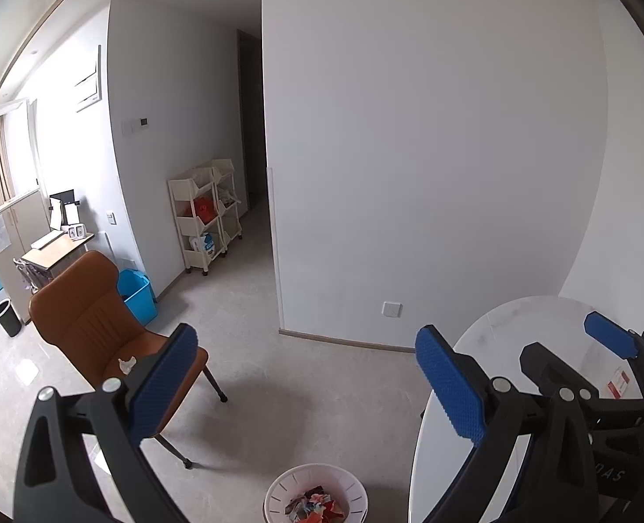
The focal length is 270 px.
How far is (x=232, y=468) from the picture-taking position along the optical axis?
35.29 inches

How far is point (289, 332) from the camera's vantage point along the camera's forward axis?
1.630 meters

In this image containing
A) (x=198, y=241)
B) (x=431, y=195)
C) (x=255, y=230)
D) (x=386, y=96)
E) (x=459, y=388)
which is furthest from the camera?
(x=255, y=230)

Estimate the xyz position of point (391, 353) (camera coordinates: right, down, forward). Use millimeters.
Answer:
(419, 548, 1519)

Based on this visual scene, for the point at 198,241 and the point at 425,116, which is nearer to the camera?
the point at 425,116

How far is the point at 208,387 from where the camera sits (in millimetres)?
1267

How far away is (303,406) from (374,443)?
40.4 cm

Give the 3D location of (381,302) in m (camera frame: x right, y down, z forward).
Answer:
(0.307, 0.209, 1.368)

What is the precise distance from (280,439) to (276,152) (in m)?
1.294

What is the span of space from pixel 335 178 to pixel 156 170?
141.1cm

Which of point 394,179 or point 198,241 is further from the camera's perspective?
point 198,241

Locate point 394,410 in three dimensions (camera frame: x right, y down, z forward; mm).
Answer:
(379, 758, 1192)

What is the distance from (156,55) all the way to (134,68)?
251 mm

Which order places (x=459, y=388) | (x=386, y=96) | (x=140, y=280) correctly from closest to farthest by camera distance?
(x=459, y=388), (x=386, y=96), (x=140, y=280)

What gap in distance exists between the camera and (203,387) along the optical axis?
4.139 feet

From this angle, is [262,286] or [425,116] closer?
[425,116]

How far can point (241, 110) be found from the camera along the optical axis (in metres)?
2.599

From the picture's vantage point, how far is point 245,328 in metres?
1.666

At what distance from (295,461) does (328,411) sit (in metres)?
0.314

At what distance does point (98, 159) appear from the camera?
1250 mm

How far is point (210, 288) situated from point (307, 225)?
3.911 ft

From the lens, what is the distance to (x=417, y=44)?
721 mm

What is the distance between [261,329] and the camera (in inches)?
65.75
